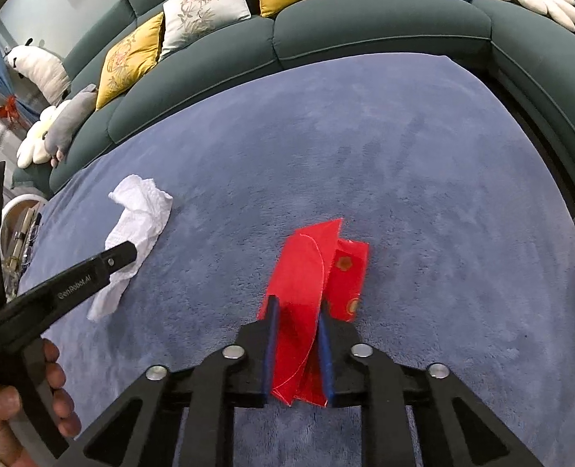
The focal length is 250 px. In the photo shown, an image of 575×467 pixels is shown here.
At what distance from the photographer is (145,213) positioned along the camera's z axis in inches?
7.84

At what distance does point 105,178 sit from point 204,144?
219 mm

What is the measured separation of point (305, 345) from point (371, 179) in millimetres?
112

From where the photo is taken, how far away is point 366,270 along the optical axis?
5.22 inches

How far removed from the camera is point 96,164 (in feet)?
1.23

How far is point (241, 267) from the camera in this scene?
0.525ft

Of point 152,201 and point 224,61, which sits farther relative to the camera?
point 224,61

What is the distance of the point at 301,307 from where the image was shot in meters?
0.11

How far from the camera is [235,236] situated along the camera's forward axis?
17.3cm

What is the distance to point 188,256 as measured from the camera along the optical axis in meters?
0.18

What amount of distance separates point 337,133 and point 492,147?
0.12 metres

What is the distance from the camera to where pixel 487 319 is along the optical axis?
95mm

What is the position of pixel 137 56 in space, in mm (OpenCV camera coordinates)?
(-684, -801, 782)

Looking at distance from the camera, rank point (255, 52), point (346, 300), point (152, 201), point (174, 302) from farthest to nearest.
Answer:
point (255, 52)
point (152, 201)
point (174, 302)
point (346, 300)

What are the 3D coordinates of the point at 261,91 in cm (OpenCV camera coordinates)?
(-3.2, -16.5, 26.1)

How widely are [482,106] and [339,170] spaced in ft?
0.51

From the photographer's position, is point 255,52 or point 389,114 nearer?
point 389,114
